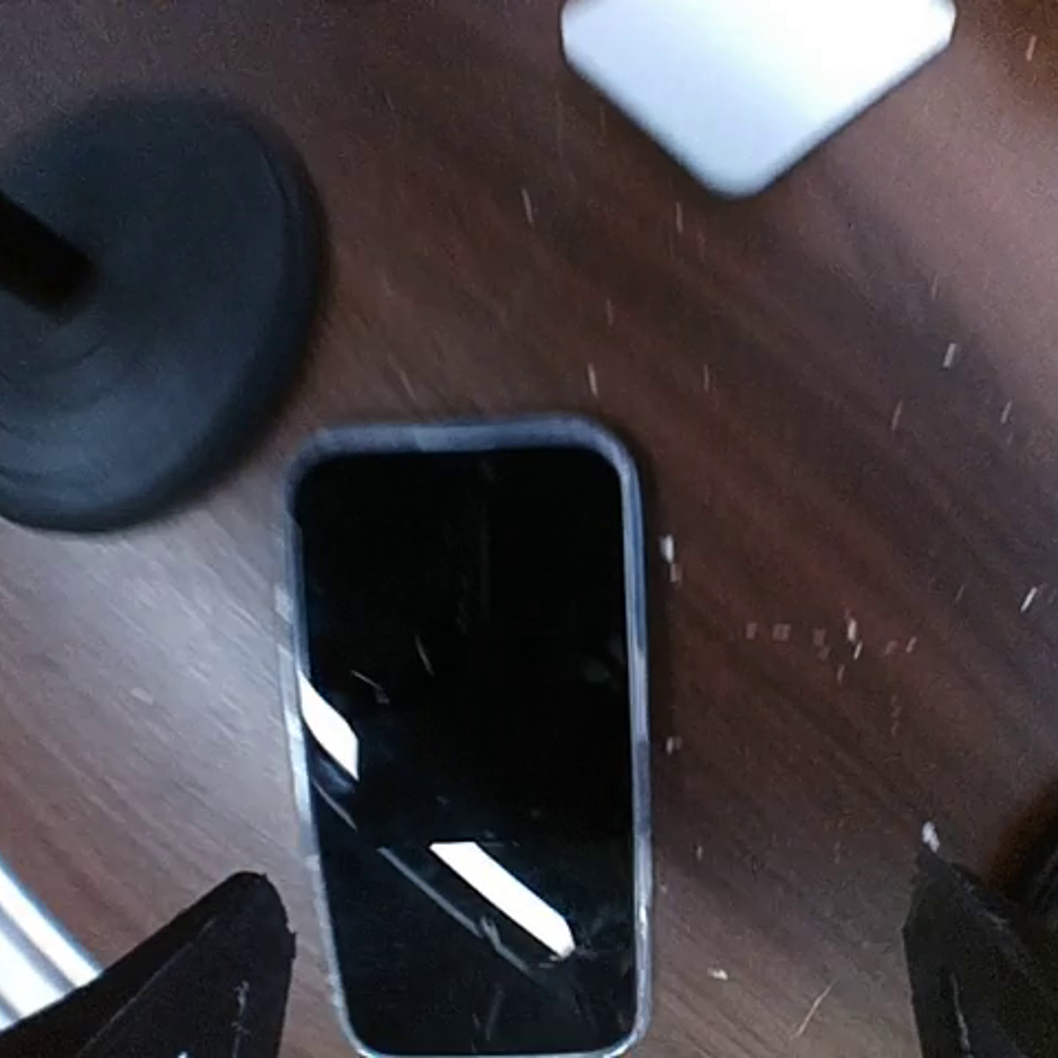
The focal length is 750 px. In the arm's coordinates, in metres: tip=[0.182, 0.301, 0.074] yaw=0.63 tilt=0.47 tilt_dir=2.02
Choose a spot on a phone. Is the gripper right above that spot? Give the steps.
Phone: at (470, 706)
Spot straight below the gripper: (570, 793)
Gap right in the picture ≈ -0.020 m
Gap up in the picture ≈ 0.020 m
Picture right, in the arm's axes = (cos(yaw), sin(yaw)) = (cos(0.63), sin(0.63)) = (0.808, 0.589)
Picture up, in the arm's axes = (-sin(yaw), cos(yaw)) = (-0.589, 0.808)
Move = gap right * picture right + gap up * picture up = -0.020 * (0.808, 0.589) + 0.020 * (-0.589, 0.808) = (-0.028, 0.004) m
Target = tip + move = (0.182, 0.301) + (-0.028, 0.004) = (0.154, 0.305) m
Length of the move = sqrt((-0.028)^2 + 0.004^2) = 0.028 m
Lined up (within 0.02 m)? 0.028 >= 0.02, so no
